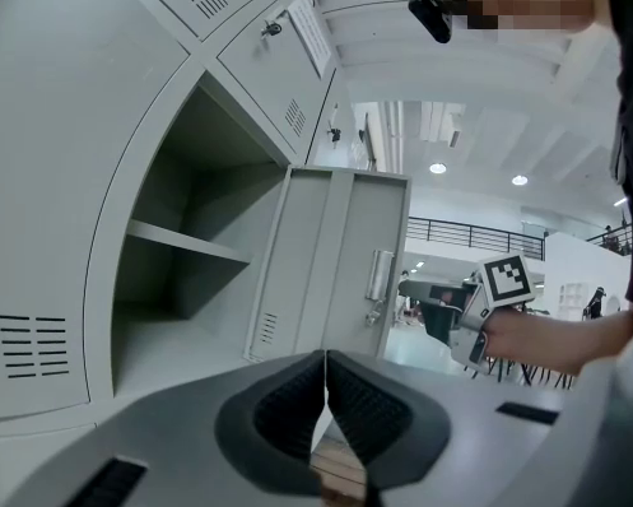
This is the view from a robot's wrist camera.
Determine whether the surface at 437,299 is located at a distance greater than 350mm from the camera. no
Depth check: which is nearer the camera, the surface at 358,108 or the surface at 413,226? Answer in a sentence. Of the surface at 358,108 and the surface at 413,226, the lower depth value goes to the surface at 358,108.
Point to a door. 340,261
